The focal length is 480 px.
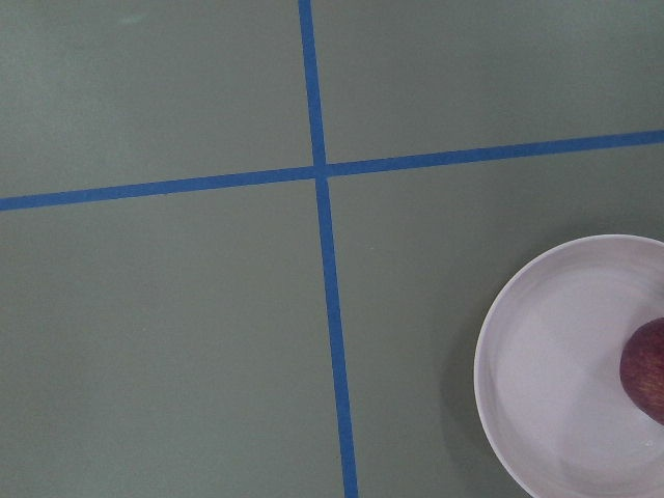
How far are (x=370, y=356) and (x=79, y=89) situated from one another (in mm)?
317

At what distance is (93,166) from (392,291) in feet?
0.84

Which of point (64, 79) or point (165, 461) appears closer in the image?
point (165, 461)

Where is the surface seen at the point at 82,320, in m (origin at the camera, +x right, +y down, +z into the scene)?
(-0.196, 0.054, 0.377)

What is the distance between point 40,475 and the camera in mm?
371

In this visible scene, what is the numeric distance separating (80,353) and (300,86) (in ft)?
0.89

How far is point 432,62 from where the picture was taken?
1.254 feet

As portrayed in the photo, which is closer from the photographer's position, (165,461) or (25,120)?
(165,461)

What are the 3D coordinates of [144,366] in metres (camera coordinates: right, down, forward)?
(-0.145, 0.090, 0.373)

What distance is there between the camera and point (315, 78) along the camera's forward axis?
38.4 cm

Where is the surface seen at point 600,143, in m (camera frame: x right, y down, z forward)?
(0.207, -0.083, 0.372)

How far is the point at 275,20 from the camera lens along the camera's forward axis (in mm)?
389

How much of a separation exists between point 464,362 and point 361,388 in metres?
0.08

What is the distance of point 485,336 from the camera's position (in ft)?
1.11

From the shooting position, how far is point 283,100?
1.259 feet

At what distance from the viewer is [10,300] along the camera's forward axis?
1.250ft

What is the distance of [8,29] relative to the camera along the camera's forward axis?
1.308 feet

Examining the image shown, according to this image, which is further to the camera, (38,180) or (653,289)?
(38,180)

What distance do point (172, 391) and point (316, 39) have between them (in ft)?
0.98

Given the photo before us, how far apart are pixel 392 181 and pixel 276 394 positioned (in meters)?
0.19

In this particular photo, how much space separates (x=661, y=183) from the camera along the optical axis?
36.7 centimetres
